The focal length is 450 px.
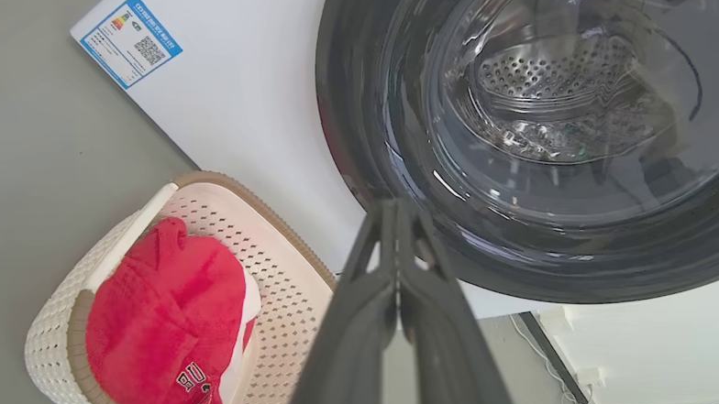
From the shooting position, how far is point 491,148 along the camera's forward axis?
0.481 m

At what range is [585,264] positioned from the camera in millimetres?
489

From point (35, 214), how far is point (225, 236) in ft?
0.579

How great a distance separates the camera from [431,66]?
40.5cm

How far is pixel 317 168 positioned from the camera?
20.86 inches

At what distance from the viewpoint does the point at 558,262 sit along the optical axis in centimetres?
49.8

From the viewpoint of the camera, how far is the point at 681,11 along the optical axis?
333 mm

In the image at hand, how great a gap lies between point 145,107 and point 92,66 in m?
0.073

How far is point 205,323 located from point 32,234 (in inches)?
7.16

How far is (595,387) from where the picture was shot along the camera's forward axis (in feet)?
5.163

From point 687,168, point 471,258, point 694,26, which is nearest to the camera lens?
point 694,26

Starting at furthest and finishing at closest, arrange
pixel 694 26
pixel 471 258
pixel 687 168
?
1. pixel 471 258
2. pixel 687 168
3. pixel 694 26

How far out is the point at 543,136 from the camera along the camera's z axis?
0.464 m

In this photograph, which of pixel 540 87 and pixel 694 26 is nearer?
pixel 694 26

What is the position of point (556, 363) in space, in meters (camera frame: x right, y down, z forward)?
(0.637, 0.523, 1.473)

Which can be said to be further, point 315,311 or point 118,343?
point 315,311

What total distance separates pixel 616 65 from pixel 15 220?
22.79 inches

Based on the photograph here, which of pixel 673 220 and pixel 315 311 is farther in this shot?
pixel 315 311

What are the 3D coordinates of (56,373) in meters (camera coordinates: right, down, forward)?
(-0.219, 0.123, 0.357)

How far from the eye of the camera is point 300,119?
486 millimetres

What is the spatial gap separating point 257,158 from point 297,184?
0.057 metres

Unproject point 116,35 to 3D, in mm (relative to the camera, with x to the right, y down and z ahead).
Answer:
(-259, -178, 479)

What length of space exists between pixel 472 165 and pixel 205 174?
0.274 meters
